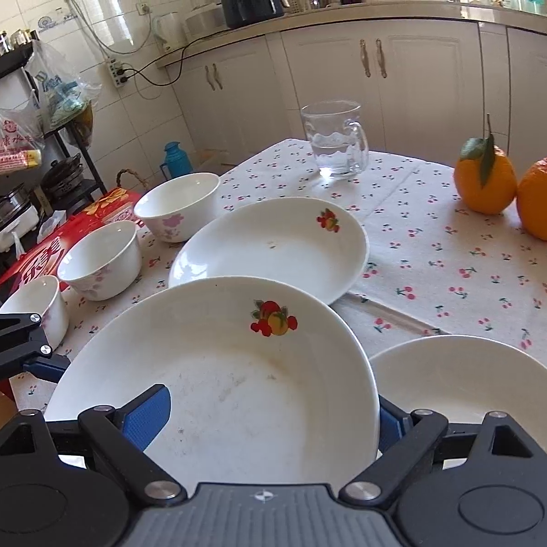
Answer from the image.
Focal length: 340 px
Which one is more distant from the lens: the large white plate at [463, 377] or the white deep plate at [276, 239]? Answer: the white deep plate
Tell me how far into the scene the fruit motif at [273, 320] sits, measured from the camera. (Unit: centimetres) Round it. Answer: 17 centimetres
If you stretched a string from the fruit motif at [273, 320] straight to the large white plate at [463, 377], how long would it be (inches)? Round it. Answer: 5 inches
